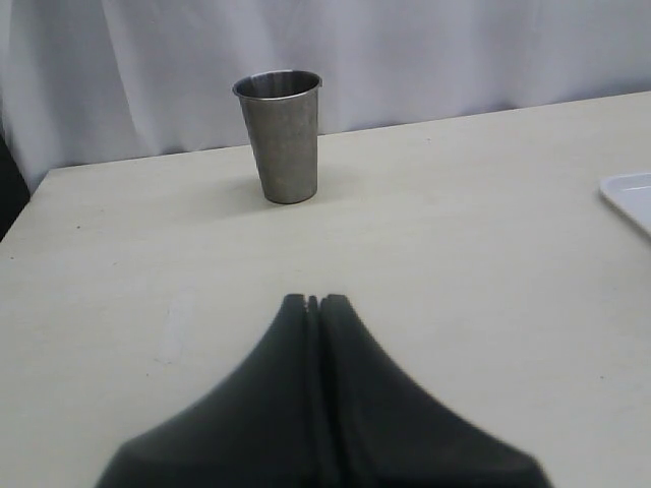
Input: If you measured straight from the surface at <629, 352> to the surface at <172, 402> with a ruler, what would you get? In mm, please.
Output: 302 mm
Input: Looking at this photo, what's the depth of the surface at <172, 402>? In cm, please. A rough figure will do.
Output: 33 cm
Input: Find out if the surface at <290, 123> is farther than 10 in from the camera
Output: yep
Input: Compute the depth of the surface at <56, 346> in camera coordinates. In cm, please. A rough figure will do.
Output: 38 cm
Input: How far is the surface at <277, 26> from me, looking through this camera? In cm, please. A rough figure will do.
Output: 61 cm
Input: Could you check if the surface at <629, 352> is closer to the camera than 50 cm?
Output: yep
